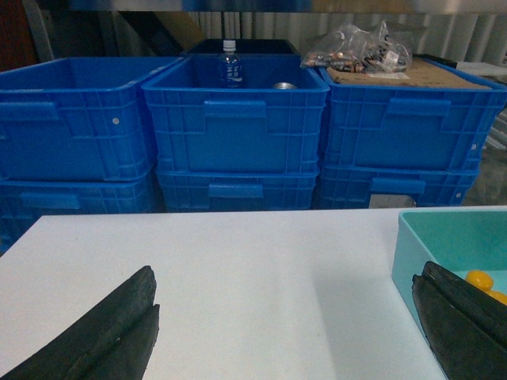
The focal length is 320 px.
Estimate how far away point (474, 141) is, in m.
0.605
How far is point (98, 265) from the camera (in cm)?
47.0
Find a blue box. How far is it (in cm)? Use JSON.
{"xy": [256, 128], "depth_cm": 56.4}
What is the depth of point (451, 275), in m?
0.090
